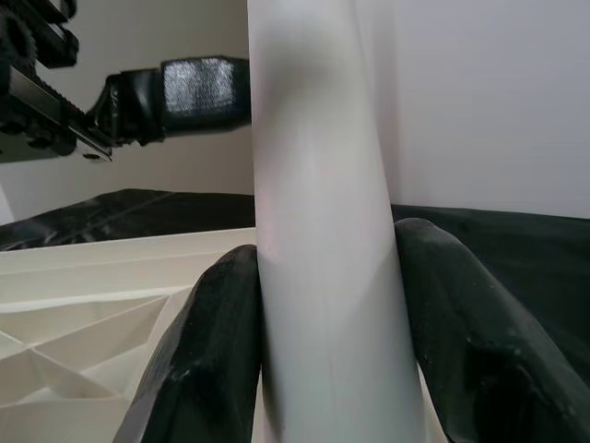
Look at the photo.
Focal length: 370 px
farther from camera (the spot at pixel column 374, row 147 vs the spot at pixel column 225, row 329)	the spot at pixel column 374, row 147
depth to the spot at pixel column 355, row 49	9 cm
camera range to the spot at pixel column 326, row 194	8 cm
